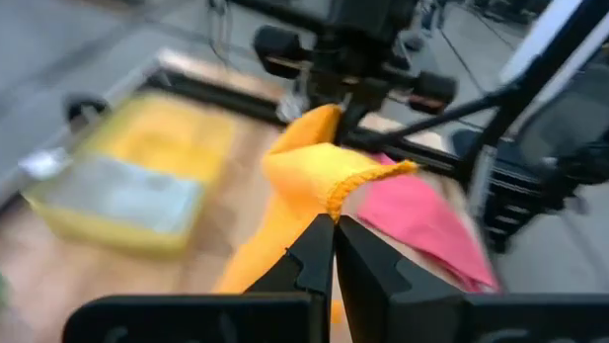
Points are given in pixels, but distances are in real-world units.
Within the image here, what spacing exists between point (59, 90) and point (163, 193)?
212.9 cm

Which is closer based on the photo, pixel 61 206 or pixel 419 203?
pixel 61 206

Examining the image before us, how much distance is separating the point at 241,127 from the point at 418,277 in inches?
24.85

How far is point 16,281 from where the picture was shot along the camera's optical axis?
353 millimetres

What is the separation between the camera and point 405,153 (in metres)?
0.73

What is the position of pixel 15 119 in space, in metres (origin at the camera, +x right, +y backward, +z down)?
(-1.596, -1.746, -0.289)

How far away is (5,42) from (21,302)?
277.0 centimetres

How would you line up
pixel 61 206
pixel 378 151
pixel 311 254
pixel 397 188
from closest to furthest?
pixel 311 254 < pixel 61 206 < pixel 397 188 < pixel 378 151

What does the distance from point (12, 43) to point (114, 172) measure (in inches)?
103.52

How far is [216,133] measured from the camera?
0.63m

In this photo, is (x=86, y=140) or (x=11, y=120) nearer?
(x=86, y=140)

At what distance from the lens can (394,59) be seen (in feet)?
0.90

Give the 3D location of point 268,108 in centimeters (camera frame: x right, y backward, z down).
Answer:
(-8.0, -71.9, -14.2)

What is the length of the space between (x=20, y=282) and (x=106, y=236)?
3.65 inches

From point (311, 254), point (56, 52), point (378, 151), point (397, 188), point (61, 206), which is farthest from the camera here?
point (56, 52)

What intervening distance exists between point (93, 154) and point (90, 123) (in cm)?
11.5

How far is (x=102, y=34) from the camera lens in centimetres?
261.7

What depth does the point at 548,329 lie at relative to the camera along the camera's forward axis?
36mm

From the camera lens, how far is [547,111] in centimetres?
175.9

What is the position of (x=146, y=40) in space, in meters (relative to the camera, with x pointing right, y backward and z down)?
(-1.367, -2.747, -1.136)

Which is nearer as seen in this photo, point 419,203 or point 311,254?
point 311,254

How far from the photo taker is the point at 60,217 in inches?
14.76

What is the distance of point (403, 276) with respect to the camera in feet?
0.21
